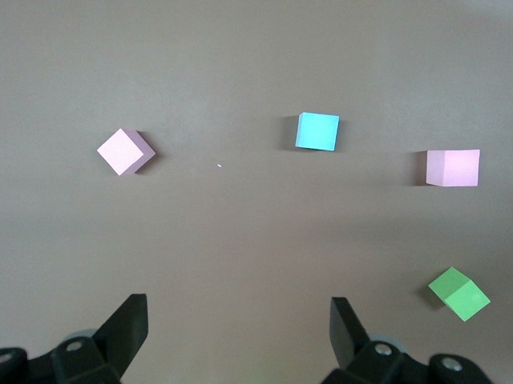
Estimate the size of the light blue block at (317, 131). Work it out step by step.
Real size ≈ 6.4 cm
Edge pixels: (298, 129), (335, 133)
Apparent size = √((335 - 298)² + (133 - 129)²) = 37 px
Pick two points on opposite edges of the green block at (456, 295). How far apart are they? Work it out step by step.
Real size ≈ 6.1 cm
Edge pixels: (446, 305), (472, 282)
Apparent size = √((472 - 446)² + (305 - 282)²) = 35 px
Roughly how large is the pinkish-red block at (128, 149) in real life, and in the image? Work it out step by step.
Real size ≈ 7.6 cm
Edge pixels: (110, 165), (142, 137)
Apparent size = √((142 - 110)² + (165 - 137)²) = 43 px
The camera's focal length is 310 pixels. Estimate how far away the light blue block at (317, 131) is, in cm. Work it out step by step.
Distance = focal length × real size / apparent size = 310 × 6.4 / 37 = 53.6 cm
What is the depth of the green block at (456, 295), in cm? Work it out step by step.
Distance = focal length × real size / apparent size = 310 × 6.1 / 35 = 54.0 cm
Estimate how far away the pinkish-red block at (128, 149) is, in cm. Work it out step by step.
Distance = focal length × real size / apparent size = 310 × 7.6 / 43 = 54.8 cm
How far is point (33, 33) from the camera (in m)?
0.575
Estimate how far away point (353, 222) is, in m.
0.610
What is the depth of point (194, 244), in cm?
62.8
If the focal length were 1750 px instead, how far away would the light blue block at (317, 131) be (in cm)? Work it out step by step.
Distance = focal length × real size / apparent size = 1750 × 6.4 / 37 = 302.7 cm
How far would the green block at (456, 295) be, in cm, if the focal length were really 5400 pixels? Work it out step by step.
Distance = focal length × real size / apparent size = 5400 × 6.1 / 35 = 941.1 cm
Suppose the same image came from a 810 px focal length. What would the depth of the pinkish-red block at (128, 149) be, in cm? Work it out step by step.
Distance = focal length × real size / apparent size = 810 × 7.6 / 43 = 143.2 cm
